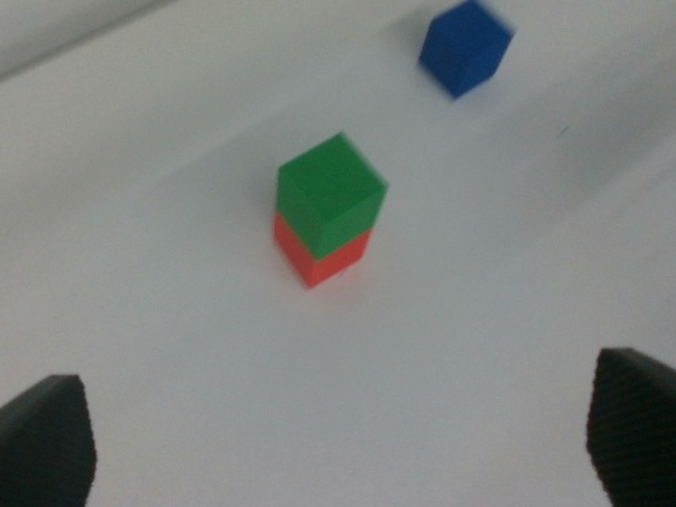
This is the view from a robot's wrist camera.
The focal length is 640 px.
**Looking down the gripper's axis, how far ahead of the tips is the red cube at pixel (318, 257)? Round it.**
11 inches

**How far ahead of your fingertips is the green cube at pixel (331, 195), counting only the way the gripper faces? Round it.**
11 inches

